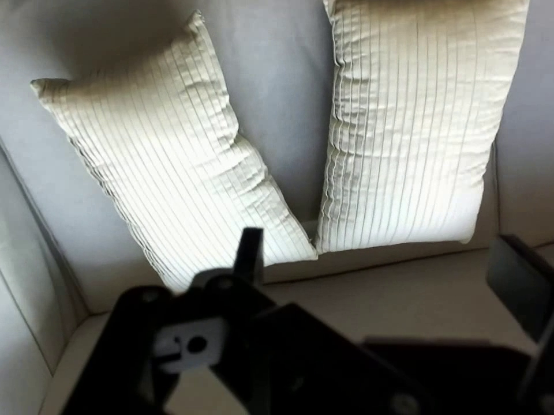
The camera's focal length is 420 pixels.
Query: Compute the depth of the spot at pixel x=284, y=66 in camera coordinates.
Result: 701 millimetres from the camera.
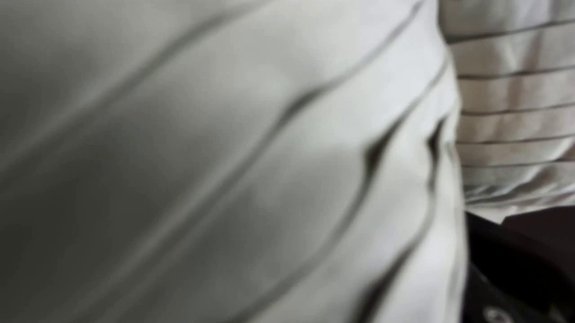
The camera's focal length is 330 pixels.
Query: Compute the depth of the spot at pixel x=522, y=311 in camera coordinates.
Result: 75 millimetres from the camera.
